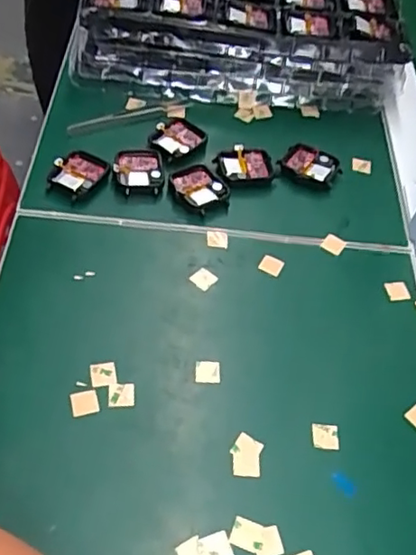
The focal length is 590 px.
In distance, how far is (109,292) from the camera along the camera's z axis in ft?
1.343

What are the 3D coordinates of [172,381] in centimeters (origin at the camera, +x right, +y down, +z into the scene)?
(-2.2, 6.6, 37.1)

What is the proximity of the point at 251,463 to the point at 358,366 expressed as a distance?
0.103m

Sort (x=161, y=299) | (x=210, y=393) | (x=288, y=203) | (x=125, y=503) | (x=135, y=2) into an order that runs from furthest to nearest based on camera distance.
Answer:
(x=135, y=2) > (x=288, y=203) > (x=161, y=299) > (x=210, y=393) > (x=125, y=503)

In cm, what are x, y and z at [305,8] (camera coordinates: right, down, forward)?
(8.6, -23.9, 55.4)

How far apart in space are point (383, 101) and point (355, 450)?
33.8 cm

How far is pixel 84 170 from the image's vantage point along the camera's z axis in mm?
469

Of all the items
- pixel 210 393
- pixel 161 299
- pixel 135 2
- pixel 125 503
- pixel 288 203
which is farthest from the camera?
pixel 135 2

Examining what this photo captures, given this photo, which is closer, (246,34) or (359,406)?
(359,406)

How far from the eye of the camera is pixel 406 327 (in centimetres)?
42.0

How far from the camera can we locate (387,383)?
0.388m

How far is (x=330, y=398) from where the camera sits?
37.4 cm

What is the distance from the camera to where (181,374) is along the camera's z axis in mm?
375

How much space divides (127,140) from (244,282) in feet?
0.538

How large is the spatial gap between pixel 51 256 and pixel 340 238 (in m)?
0.217

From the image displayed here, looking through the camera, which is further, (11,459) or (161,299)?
(161,299)

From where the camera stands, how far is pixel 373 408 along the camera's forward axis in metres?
0.375

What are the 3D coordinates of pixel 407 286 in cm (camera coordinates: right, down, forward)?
(14.5, 0.7, 43.9)

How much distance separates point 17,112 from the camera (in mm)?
1663

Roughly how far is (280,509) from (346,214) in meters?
0.252

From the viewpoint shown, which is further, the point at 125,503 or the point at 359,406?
the point at 359,406

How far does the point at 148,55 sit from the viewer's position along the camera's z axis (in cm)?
52.5

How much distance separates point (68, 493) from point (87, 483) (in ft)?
0.040
